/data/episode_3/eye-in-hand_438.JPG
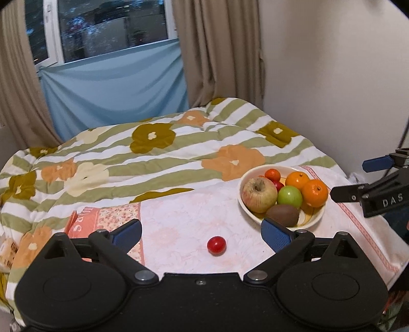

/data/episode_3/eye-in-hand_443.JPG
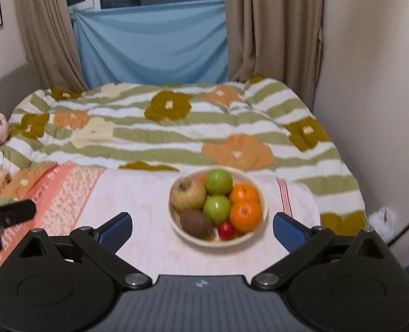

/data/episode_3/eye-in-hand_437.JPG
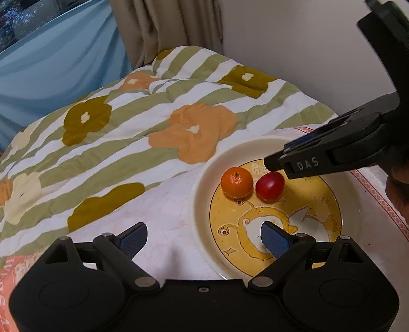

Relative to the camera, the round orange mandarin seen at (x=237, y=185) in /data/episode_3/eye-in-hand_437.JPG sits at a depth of 22 cm.
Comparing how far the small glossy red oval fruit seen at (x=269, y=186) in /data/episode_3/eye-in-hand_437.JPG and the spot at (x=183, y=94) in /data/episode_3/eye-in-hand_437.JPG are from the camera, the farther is the spot at (x=183, y=94) in /data/episode_3/eye-in-hand_437.JPG.
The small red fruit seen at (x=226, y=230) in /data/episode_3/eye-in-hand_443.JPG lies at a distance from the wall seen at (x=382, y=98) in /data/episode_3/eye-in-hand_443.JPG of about 91 cm.
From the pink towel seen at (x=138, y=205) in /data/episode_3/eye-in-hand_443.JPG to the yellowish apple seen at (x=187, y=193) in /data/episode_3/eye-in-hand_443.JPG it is 14 cm.
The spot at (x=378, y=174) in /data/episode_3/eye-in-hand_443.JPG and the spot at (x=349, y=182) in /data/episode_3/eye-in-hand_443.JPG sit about 28 cm from each other.
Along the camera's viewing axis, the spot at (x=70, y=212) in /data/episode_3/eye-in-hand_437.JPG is 49 cm out.
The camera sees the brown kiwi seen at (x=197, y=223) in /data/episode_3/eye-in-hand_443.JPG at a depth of 39 cm.
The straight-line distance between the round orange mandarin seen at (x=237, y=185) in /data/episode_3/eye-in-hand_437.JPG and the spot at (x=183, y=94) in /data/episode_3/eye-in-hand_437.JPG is 59 cm.
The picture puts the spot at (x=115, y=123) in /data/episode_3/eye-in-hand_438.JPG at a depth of 143 cm.
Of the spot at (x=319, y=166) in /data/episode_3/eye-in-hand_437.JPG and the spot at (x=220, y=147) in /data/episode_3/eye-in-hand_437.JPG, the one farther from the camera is the spot at (x=220, y=147) in /data/episode_3/eye-in-hand_437.JPG.
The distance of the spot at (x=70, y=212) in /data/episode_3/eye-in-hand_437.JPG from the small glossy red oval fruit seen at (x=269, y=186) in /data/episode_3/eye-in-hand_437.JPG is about 56 cm.
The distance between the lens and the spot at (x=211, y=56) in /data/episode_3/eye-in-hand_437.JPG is 89 cm.
